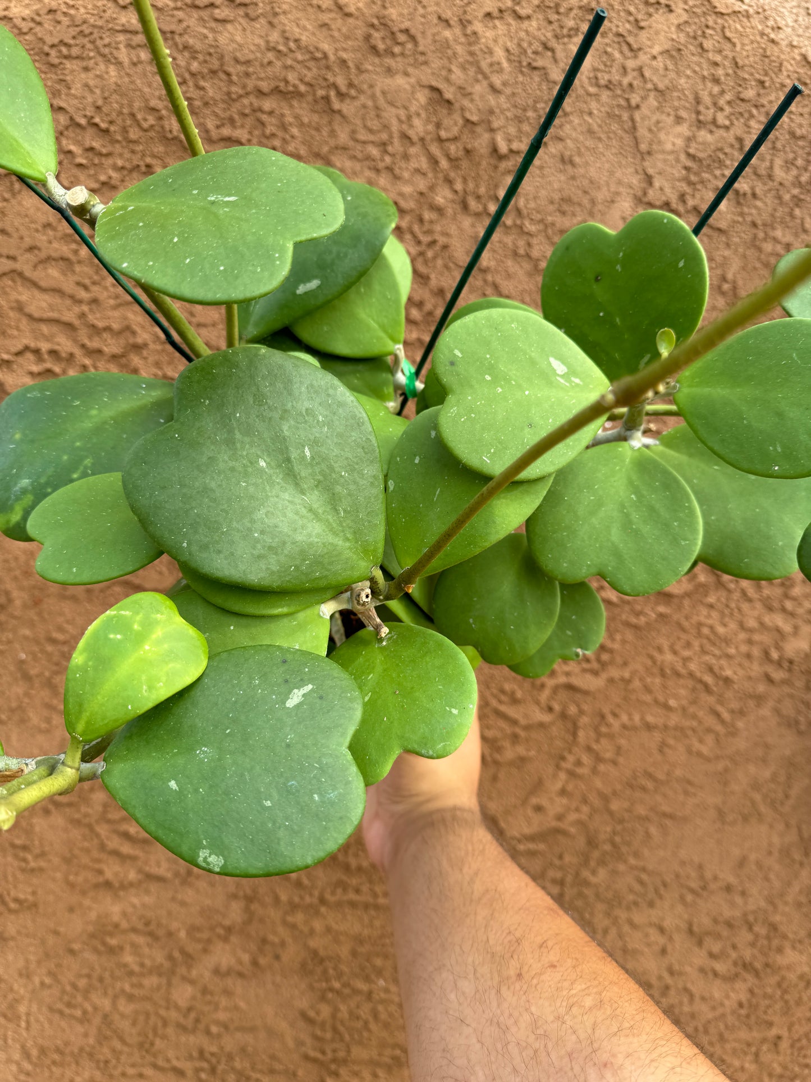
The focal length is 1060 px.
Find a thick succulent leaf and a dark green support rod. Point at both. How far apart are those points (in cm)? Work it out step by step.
Thick succulent leaf: pixel (247, 763), depth: about 31.7 cm
Dark green support rod: pixel (517, 177), depth: about 40.9 cm
Difference across the image: about 22.5 cm
Depth difference = 40.9 - 31.7 = 9.2 cm
Total distance = sqrt(difference across the image^2 + depth difference^2) = sqrt(22.5^2 + 9.2^2) = 24.3 cm
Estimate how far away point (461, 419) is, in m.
0.34
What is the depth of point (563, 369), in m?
0.35
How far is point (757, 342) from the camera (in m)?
0.35
